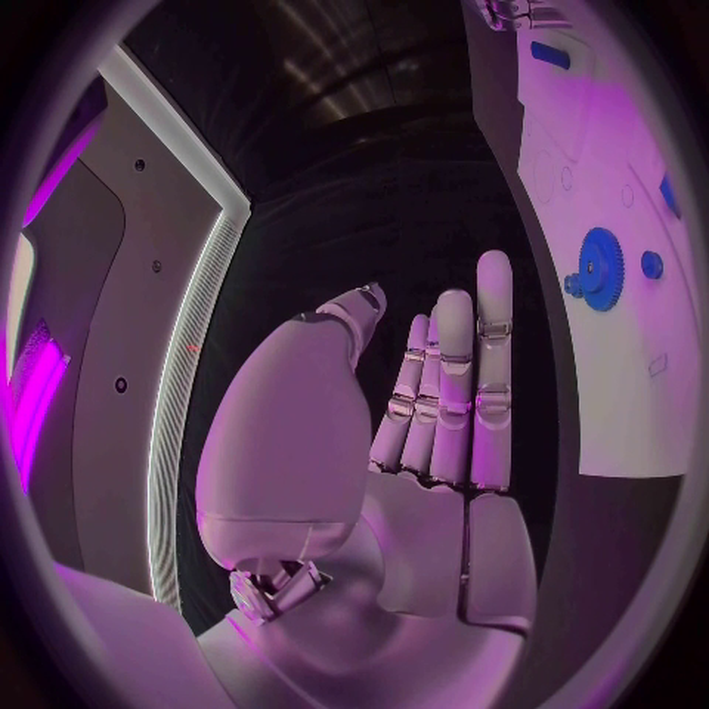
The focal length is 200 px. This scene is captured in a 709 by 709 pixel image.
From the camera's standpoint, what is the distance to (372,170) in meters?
0.908

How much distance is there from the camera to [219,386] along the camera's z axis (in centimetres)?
101.9

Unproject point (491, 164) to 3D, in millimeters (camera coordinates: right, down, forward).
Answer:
(638, -729, 660)

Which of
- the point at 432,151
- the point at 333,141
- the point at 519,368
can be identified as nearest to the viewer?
the point at 519,368

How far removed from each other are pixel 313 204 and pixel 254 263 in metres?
0.470

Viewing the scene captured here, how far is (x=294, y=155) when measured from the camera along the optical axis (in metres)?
1.119

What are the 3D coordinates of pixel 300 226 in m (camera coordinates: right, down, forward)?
(-0.318, -0.582, 1.019)

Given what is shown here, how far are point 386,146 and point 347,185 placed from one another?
1.043 feet

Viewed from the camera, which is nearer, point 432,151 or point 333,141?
point 432,151

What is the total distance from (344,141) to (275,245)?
2.390 feet

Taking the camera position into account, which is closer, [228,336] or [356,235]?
[356,235]

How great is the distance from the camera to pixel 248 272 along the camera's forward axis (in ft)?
3.702

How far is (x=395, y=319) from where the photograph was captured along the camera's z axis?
687 millimetres

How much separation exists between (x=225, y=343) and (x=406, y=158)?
4.381ft

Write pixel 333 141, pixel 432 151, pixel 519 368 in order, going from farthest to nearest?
pixel 333 141 → pixel 432 151 → pixel 519 368

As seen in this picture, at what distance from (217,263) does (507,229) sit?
179.1cm

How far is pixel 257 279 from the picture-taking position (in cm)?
106.5

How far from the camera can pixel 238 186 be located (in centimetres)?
126.5

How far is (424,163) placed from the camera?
795 millimetres

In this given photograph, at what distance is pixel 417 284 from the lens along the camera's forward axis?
0.682 m

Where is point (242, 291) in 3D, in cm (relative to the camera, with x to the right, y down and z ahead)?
(-70.8, -31.9, 110.8)

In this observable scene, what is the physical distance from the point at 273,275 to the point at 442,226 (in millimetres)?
851
